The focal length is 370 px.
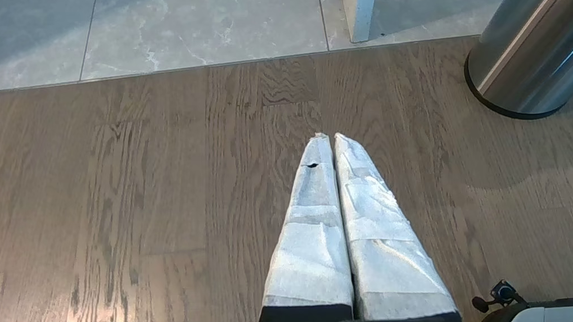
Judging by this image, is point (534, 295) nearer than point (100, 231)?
Yes

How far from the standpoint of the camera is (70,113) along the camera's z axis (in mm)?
862

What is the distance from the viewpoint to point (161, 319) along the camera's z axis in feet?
2.14

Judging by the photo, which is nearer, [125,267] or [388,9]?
[125,267]

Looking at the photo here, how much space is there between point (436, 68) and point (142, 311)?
2.628ft

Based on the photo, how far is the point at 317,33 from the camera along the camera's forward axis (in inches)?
36.01

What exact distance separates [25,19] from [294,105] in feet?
2.59

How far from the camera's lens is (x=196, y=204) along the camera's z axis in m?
0.74

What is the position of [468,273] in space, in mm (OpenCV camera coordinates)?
(329, 204, 645)

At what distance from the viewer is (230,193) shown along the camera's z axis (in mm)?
747

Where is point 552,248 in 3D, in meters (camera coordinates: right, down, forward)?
(0.490, 0.161, 0.652)

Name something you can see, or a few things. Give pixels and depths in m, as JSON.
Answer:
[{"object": "bin", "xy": [546, 42], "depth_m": 0.602}]

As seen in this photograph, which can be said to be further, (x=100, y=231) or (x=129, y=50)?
(x=129, y=50)

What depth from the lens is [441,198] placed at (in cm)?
70.9

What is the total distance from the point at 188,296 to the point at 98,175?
333mm

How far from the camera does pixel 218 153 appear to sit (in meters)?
0.79

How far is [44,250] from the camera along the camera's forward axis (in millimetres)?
725

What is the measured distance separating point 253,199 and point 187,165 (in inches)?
6.46
